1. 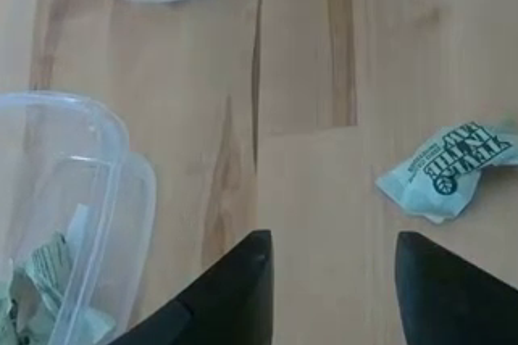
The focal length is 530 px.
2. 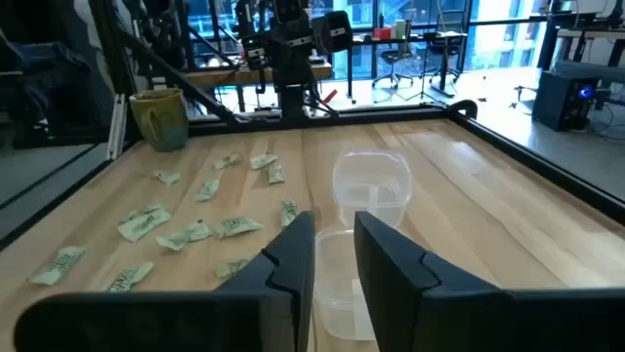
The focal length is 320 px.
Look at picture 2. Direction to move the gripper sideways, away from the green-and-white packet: right.
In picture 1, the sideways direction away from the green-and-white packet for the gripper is left.
